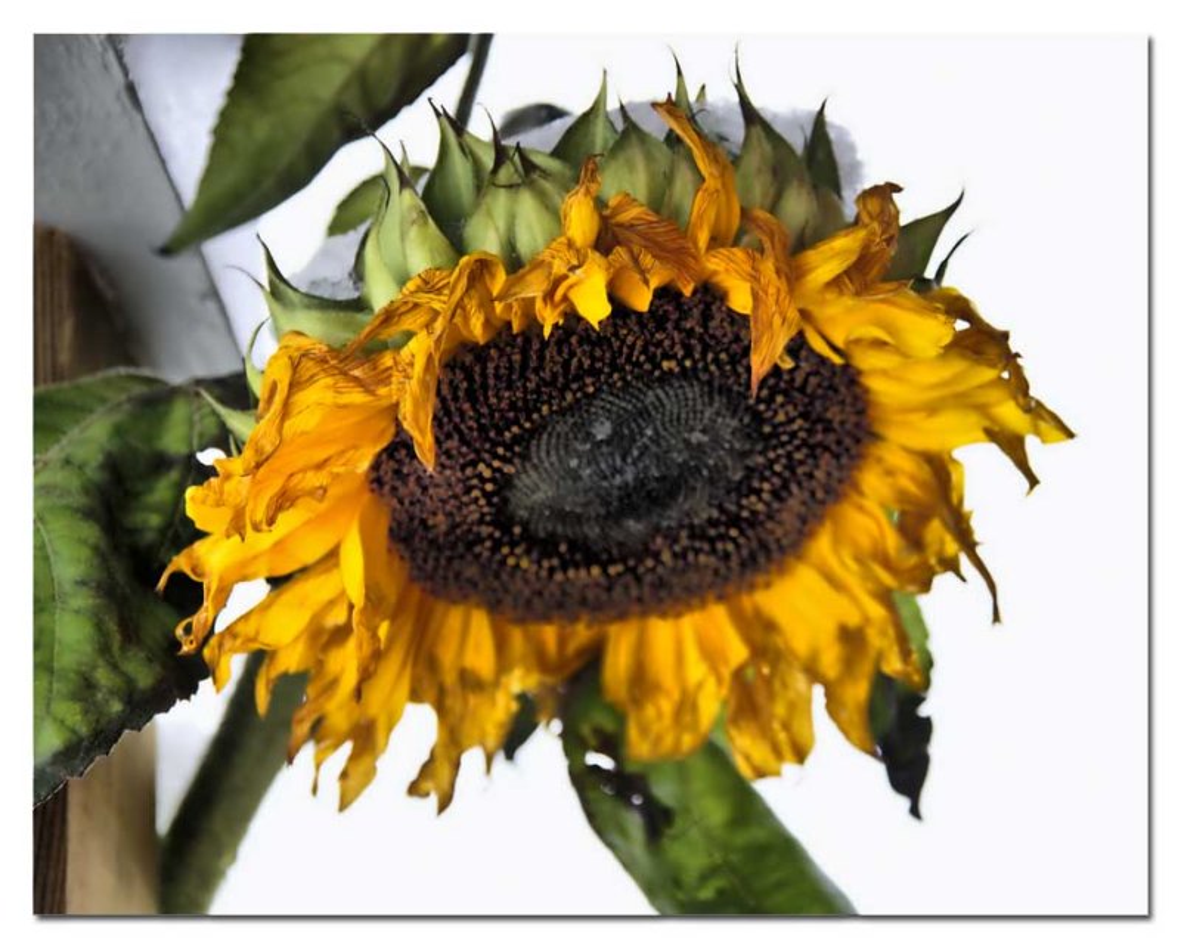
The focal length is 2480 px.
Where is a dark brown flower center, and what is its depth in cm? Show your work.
Location: (619, 464)
Endpoints: (393, 513), (862, 415)
Size in pixels = sqrt((862 - 393)^2 + (513 - 415)^2) = 479 px
Real size: about 12.9 cm
Depth = focal length * real size / size in pixels = 2480 * 12.9 / 479 = 66.8 cm
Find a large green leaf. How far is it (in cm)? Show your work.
Location: (109, 558)
Endpoints: (77, 774), (136, 375)
Size in pixels = sqrt((136 - 77)^2 + (774 - 375)^2) = 403 px
Real size: about 10.9 cm
Depth = focal length * real size / size in pixels = 2480 * 10.9 / 403 = 67.1 cm
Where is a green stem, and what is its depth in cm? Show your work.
Location: (225, 795)
Endpoints: (171, 913), (281, 679)
Size in pixels = sqrt((281 - 171)^2 + (913 - 679)^2) = 259 px
Real size: about 7.4 cm
Depth = focal length * real size / size in pixels = 2480 * 7.4 / 259 = 70.9 cm
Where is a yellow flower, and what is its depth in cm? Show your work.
Location: (611, 485)
Endpoints: (161, 581), (1025, 381)
Size in pixels = sqrt((1025 - 161)^2 + (581 - 381)^2) = 887 px
Real size: about 23.5 cm
Depth = focal length * real size / size in pixels = 2480 * 23.5 / 887 = 65.7 cm
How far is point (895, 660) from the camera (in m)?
0.690
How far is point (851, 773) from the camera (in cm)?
70.8
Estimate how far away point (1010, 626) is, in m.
0.703
